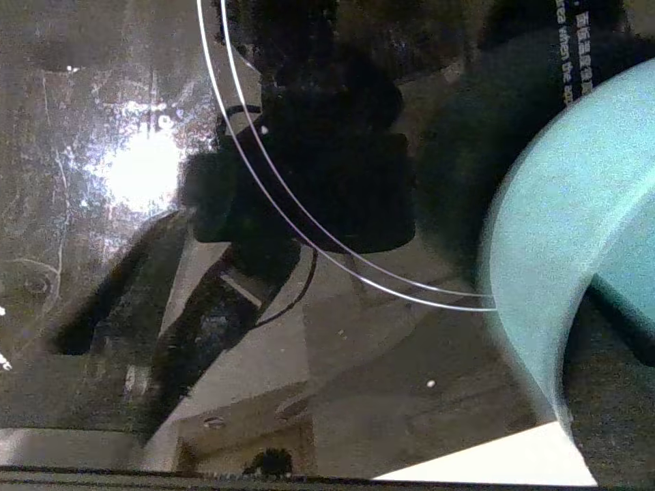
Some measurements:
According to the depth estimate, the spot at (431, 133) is 129 millimetres from the camera.
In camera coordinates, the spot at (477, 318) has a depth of 162 millimetres.
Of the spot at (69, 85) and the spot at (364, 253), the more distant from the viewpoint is the spot at (364, 253).
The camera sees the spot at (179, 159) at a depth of 123 millimetres.
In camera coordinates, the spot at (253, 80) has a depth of 116 millimetres.
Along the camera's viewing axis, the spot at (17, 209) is 123 millimetres out.
